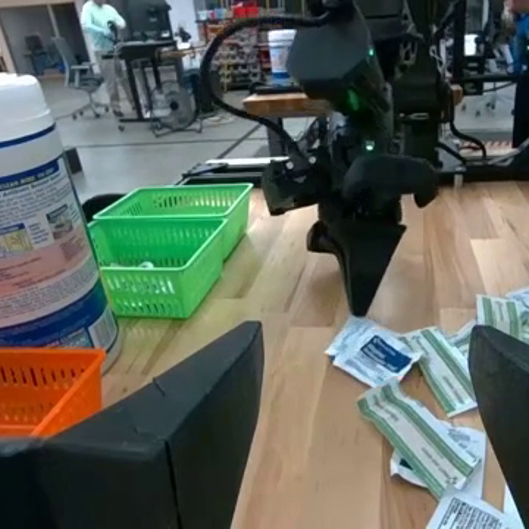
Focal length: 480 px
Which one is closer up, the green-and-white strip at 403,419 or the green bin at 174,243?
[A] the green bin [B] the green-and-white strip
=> B
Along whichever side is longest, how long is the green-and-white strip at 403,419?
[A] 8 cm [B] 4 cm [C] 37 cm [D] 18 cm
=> A
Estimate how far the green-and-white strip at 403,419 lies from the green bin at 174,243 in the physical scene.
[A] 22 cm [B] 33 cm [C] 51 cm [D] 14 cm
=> B
